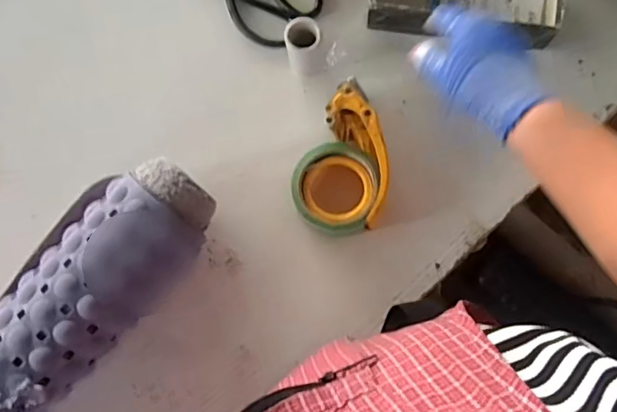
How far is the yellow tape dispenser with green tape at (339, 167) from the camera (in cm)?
57.4
